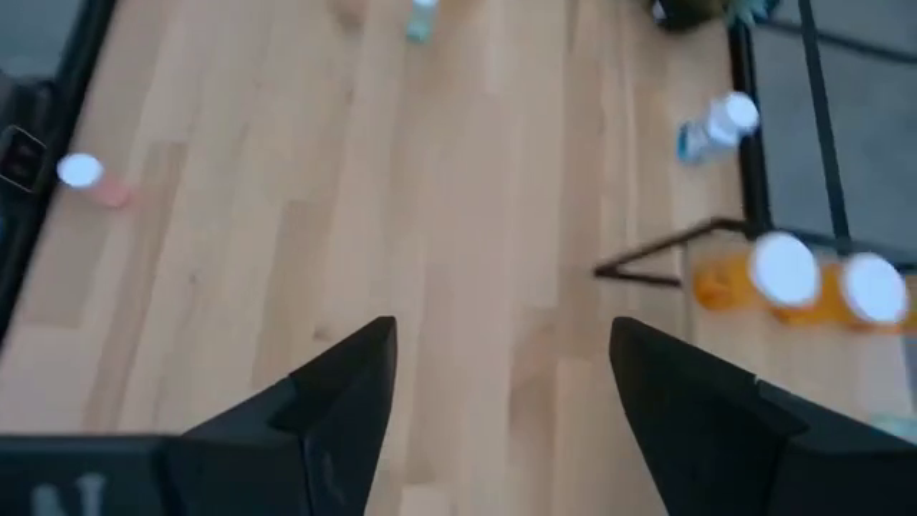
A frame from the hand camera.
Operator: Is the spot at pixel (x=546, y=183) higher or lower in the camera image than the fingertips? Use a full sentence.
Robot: In the camera image, the spot at pixel (x=546, y=183) appears higher than the fingertips.
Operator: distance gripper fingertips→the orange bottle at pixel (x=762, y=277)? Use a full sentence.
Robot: The straight-line distance between the gripper tips and the orange bottle at pixel (x=762, y=277) is 9.9 inches.
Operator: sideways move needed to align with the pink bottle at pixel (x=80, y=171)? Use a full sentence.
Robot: Lining my fingers up with the pink bottle at pixel (x=80, y=171) takes a sideways move of 11.9 inches to the left.
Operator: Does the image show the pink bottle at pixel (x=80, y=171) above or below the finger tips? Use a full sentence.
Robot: In the image, the pink bottle at pixel (x=80, y=171) is above the finger tips.
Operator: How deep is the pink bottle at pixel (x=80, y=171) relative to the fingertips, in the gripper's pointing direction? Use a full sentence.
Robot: Along the tool axis, the pink bottle at pixel (x=80, y=171) sits beyond the tool tip by 10.1 inches.
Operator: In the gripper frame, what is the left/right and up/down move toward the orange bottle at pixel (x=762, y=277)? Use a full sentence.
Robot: To center the orange bottle at pixel (x=762, y=277) on the tool axis, the gripper moves 7.0 inches to the right and 2.3 inches down.
